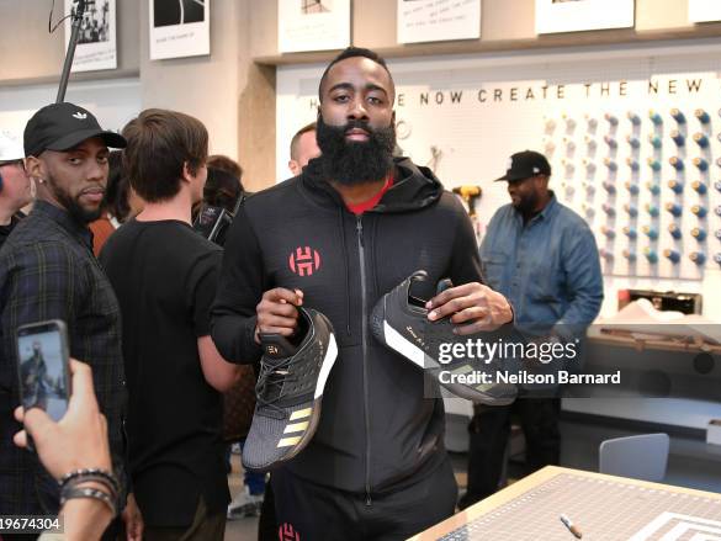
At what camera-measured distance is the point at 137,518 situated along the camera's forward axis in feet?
7.05

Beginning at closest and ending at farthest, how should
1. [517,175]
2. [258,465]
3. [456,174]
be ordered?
[258,465] → [517,175] → [456,174]

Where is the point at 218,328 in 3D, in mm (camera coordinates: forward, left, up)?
(2072, 355, -145)

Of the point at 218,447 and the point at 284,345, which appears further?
the point at 218,447

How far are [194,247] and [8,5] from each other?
21.8ft

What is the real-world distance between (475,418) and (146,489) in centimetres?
284

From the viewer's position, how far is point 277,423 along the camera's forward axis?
188 centimetres

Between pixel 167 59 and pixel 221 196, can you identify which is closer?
pixel 221 196

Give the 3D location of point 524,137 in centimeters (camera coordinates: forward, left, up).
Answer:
(559, -111, 90)

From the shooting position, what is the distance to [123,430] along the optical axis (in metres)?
2.02

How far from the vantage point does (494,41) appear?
536 centimetres

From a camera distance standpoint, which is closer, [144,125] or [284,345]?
[284,345]

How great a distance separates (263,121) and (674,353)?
3.46 m

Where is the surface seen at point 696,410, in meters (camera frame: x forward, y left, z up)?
(5.16, -2.09, -0.87)

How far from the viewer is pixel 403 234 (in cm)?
205

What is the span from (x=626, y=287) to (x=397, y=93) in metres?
2.16

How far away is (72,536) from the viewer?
37.6 inches

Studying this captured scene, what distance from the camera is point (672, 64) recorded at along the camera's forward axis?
5.06 m

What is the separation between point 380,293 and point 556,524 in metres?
0.70

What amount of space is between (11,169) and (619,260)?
146 inches

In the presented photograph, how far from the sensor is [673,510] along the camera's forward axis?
210 centimetres

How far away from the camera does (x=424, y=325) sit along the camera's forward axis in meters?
1.91

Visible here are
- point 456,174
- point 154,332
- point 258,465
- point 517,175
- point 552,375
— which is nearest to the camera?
point 258,465
